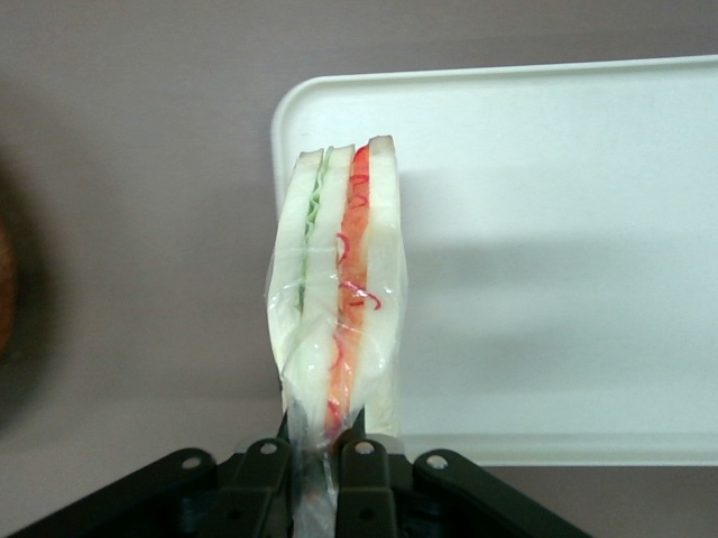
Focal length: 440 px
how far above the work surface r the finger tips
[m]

0.143

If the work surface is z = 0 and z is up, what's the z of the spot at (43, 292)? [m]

0.000

